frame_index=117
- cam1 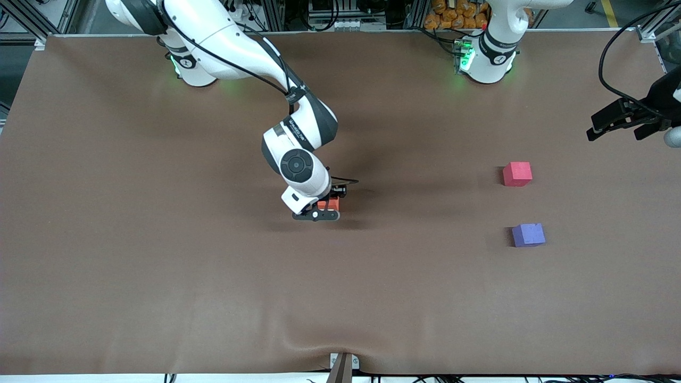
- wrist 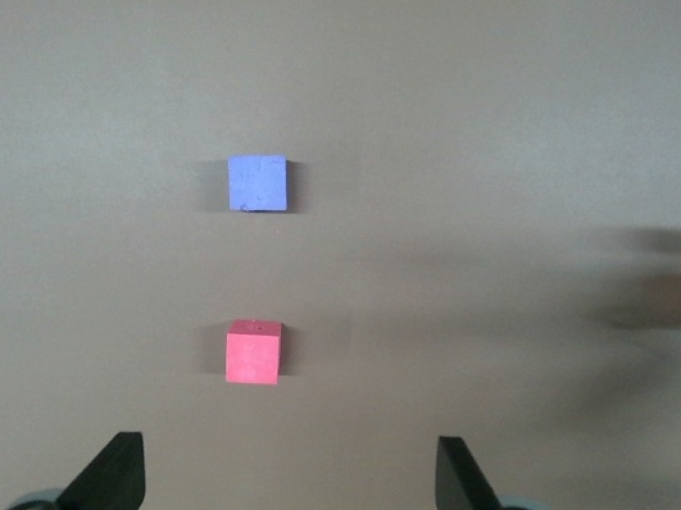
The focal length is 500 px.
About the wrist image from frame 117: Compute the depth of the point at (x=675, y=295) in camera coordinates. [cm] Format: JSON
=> {"answer_cm": 65.7}
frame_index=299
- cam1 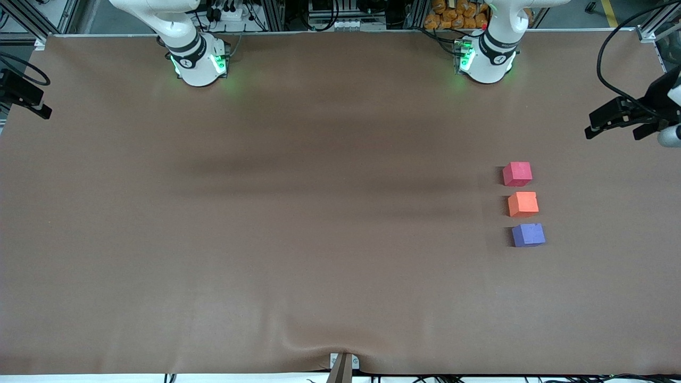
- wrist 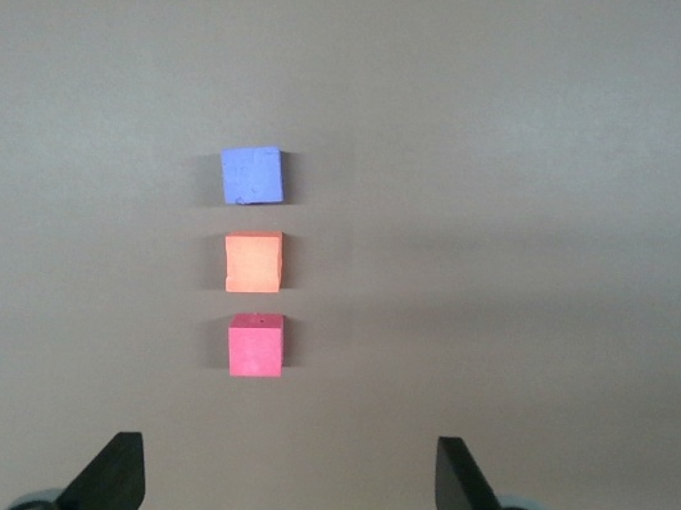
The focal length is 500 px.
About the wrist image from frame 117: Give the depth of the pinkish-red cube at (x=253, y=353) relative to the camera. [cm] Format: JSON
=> {"answer_cm": 56.4}
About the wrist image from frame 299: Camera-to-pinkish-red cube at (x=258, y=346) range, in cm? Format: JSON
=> {"answer_cm": 56.5}
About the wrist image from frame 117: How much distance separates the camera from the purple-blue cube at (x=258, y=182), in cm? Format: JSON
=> {"answer_cm": 54.0}
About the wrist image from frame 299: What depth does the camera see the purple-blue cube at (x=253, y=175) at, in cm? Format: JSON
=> {"answer_cm": 53.7}
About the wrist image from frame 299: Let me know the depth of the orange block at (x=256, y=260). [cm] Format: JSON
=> {"answer_cm": 55.7}
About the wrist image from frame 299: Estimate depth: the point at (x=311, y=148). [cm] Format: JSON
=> {"answer_cm": 59.5}
